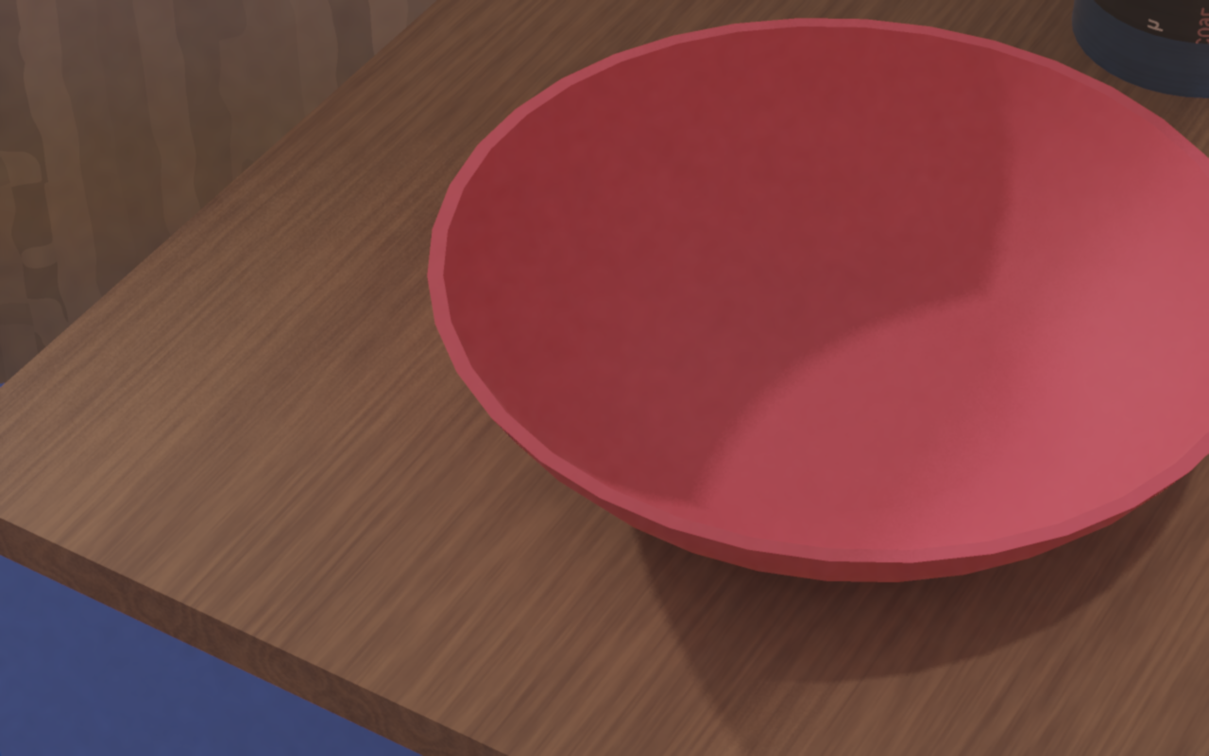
Straight-line distance, the spot at pixel <708, 481> to the spot at pixel <614, 437> (cm)? Round it. Format: JSON -> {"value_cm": 2}
Under 100 centimeters from the camera, the bowl near <837, 296>? Format: JSON -> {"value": true}
Need depth of the spot at pixel <719, 172> from the camera. In cm, please. Round it. Format: JSON -> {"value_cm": 57}
Compute the depth of the spot at pixel <371, 330> in camera coordinates. In cm, please. Round it. Format: JSON -> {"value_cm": 56}
depth from camera for the spot at pixel <429, 328>
In cm, please. Round it. Format: JSON -> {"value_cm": 56}
What's the distance to the spot at pixel <614, 437> from the camera position (cm)? Round it. Format: JSON -> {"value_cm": 53}
need distance the spot at pixel <371, 330> to the bowl near <837, 296>
In cm, please. Round it. Format: JSON -> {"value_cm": 10}
Would you say the spot at pixel <443, 134> or the spot at pixel <708, 481> is farther from the camera? Format: JSON -> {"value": "spot at pixel <443, 134>"}
